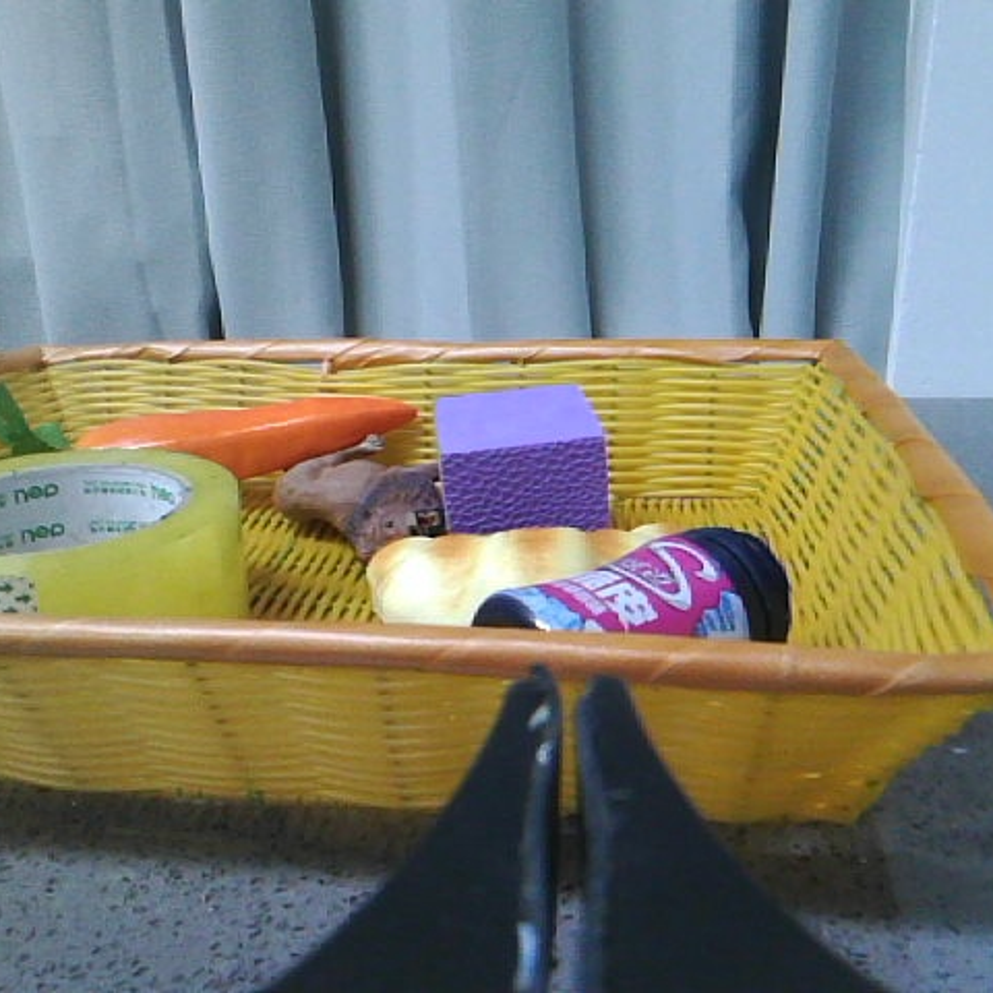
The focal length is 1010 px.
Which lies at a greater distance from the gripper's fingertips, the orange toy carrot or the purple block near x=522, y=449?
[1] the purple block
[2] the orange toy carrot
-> [2]
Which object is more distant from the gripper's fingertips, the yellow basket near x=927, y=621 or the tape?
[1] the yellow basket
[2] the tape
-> [2]
